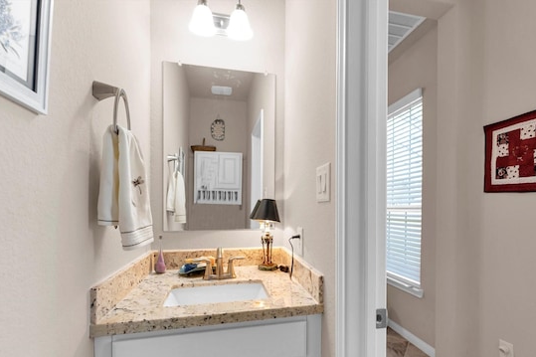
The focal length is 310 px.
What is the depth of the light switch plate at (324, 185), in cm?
117.1
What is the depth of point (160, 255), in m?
1.678
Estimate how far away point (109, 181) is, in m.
0.969
